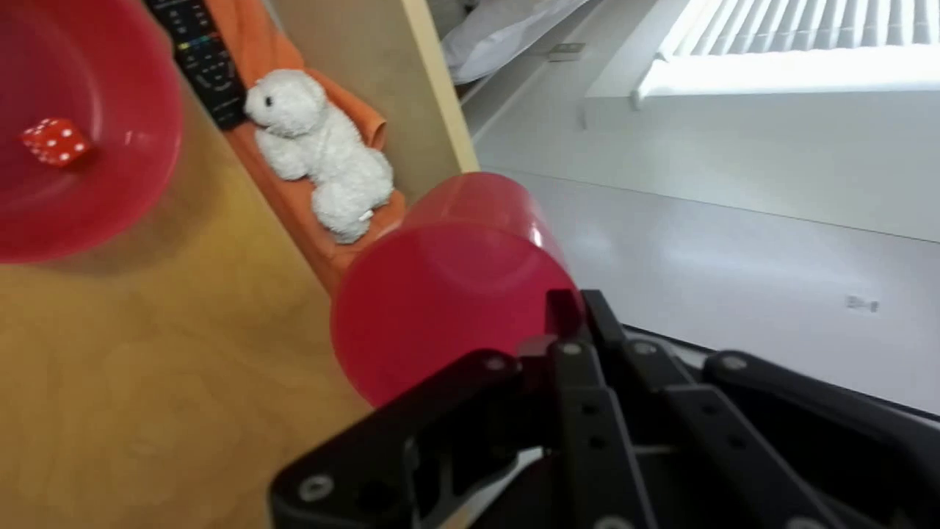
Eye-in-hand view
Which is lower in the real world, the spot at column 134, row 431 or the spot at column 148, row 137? The spot at column 134, row 431
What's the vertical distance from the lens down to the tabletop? 0.296 m
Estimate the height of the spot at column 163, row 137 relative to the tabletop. 0.045 m
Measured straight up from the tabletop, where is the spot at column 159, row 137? 0.043 m
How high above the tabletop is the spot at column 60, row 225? 0.032 m
